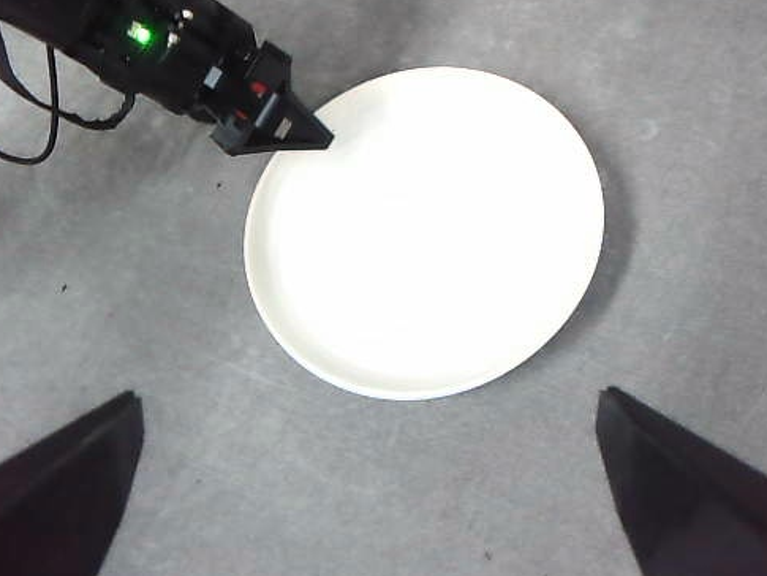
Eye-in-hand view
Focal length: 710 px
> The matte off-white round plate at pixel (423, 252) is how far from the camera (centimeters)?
roughly 42.0 centimeters
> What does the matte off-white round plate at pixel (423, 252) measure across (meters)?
roughly 0.209 meters
